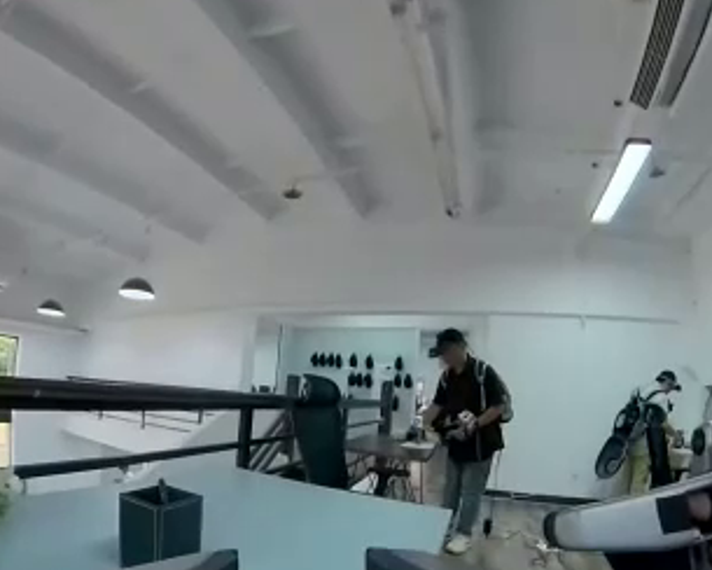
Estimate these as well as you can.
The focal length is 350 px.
Give me the range from the camera to the spot at pixel x=141, y=293. No need to be exact. about 447 centimeters
Which is at less depth: the pen holder at x=159, y=522 or the spot at pixel x=36, y=449? the pen holder at x=159, y=522
What's the depth of the spot at pixel x=566, y=442 in this frame? No need to be exact. about 362 centimeters
Distance of the spot at pixel x=15, y=225 relative to the pen holder at x=159, y=522? No need to be exact. about 626 centimeters
Say how far the spot at pixel x=129, y=325 is from the spot at pixel x=141, y=293. No need to be exact. about 209 centimeters
